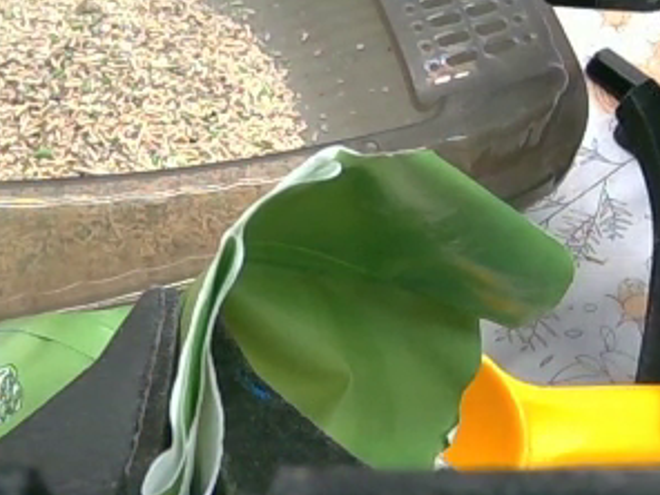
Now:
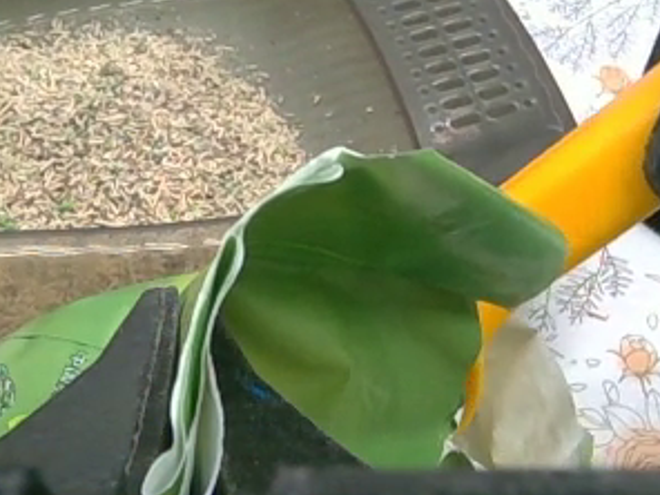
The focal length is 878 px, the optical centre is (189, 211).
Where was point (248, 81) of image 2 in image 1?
[233, 18]
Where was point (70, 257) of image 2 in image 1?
[48, 208]
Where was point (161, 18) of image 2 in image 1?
out of view
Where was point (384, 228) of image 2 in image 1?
moved
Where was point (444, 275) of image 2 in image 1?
moved
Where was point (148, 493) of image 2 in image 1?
on the gripper
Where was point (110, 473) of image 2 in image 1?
on the gripper
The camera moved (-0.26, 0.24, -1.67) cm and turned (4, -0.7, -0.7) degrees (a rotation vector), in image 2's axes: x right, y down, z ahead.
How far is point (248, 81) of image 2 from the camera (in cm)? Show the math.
Match in image 1: (233, 18)
Lens distortion: small
With the camera's turn undone = (233, 18) rotated by (-4, 0.7, 0.7) degrees = (245, 82)
Shift in x = 245 − 248 = -3 px, too small to triangulate
Depth by eye ≈ 46.0 cm
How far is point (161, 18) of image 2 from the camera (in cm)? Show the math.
Match in image 1: out of view, so can't triangulate
Depth by eye ≈ 48.5 cm
